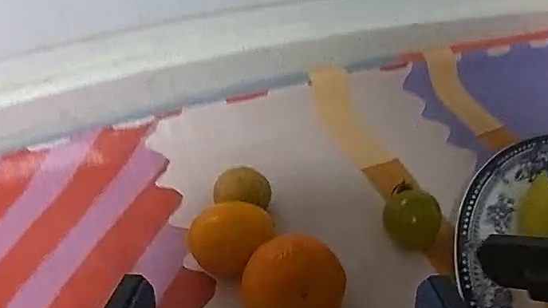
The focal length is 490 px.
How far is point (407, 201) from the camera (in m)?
0.221
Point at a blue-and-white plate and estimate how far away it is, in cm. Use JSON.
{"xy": [475, 222], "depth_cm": 22.6}
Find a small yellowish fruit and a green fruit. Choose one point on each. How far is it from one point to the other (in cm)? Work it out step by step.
Small yellowish fruit: pixel (241, 187), depth ≈ 22.7 cm
Green fruit: pixel (411, 218), depth ≈ 21.7 cm
Gap in the image plane ≈ 7.9 cm
Depth gap = 22.7 - 21.7 = 1.0 cm
Distance = √(gap in the image plane² + depth gap²) = √(7.9² + 1.0²) = 8.0 cm
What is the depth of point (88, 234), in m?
0.226
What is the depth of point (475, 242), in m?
0.216
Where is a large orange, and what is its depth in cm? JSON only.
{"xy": [293, 286], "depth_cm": 17.5}
